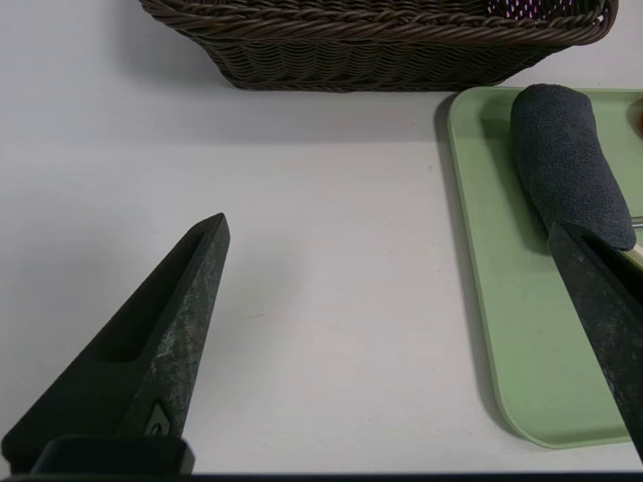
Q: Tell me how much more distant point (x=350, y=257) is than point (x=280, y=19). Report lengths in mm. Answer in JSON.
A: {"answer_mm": 57}
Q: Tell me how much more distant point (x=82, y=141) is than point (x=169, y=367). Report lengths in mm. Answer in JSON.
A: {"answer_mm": 243}
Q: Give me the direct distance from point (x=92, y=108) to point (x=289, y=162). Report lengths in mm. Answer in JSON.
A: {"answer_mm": 153}
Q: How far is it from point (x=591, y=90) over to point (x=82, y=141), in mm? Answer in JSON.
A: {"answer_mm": 408}
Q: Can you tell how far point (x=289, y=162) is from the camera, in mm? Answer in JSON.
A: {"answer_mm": 325}
